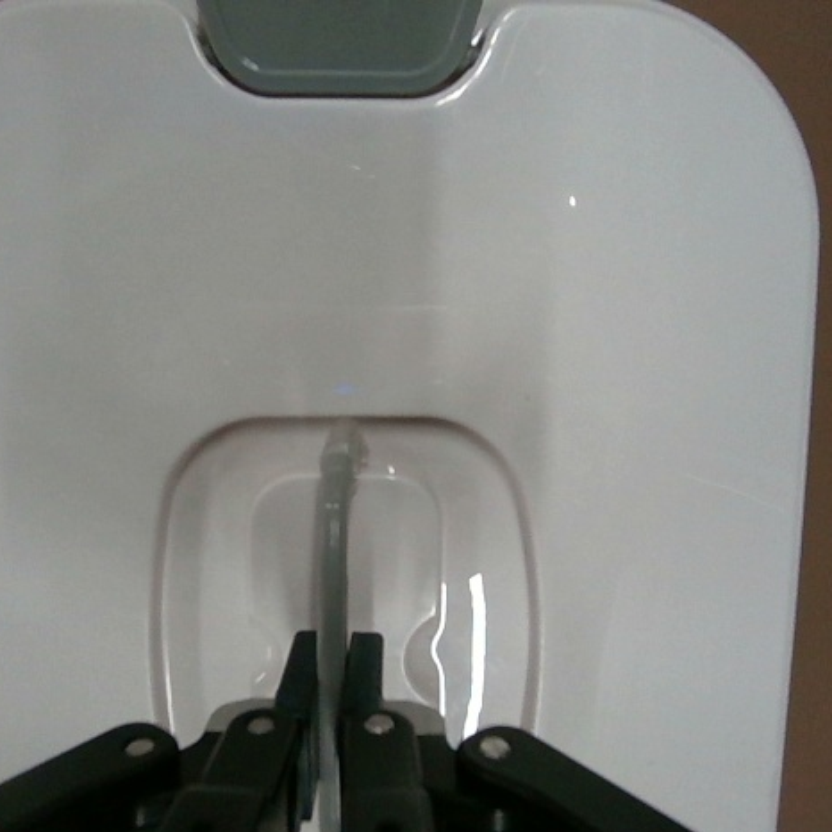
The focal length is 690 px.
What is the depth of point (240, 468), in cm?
17.5
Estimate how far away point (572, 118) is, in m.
0.158
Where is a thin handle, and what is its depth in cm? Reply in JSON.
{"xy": [334, 518], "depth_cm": 16.7}
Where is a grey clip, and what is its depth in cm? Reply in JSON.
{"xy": [336, 43], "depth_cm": 15.4}
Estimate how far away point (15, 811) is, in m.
0.096
